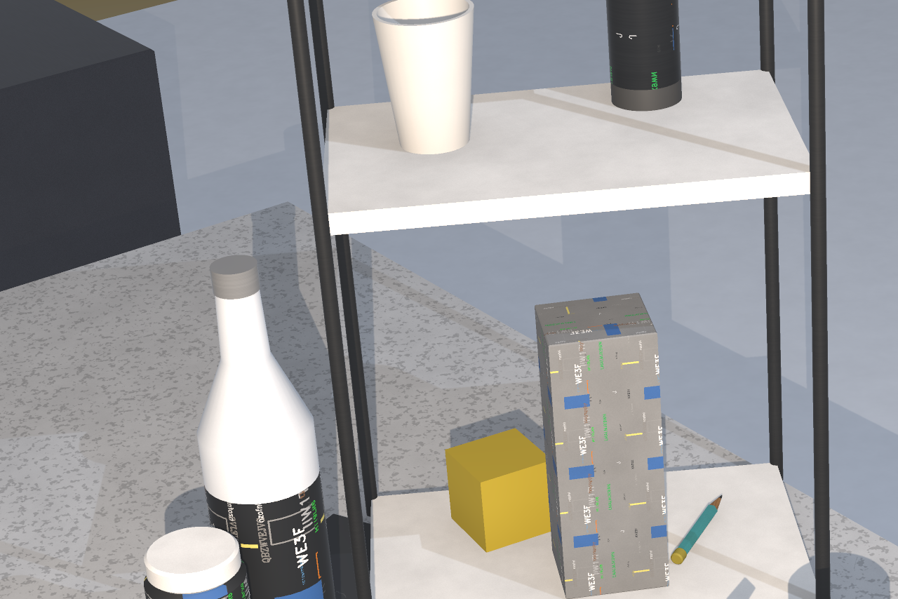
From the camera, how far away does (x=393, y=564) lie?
5.170 ft

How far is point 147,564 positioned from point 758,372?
8.286 ft

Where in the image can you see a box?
(603, 444)

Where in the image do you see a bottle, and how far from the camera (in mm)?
(262,450), 1384 mm

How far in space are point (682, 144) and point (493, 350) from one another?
53.2cm

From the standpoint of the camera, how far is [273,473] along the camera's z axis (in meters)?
1.392

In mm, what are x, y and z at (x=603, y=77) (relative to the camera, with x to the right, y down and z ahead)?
(371, -532, 5250)

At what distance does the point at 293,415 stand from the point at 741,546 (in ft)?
1.190

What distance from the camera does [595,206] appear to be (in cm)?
136.1

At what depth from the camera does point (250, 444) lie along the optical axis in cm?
138.4

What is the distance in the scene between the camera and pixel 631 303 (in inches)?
58.34

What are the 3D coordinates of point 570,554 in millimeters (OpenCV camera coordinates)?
(83, 175, 1501)

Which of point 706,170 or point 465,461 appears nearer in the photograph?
point 706,170

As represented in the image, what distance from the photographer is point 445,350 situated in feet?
6.308

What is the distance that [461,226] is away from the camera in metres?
4.492

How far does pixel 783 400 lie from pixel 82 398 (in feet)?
6.591

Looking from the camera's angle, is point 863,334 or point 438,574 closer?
point 438,574

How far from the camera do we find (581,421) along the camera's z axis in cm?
145.9

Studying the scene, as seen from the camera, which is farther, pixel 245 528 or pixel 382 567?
pixel 382 567
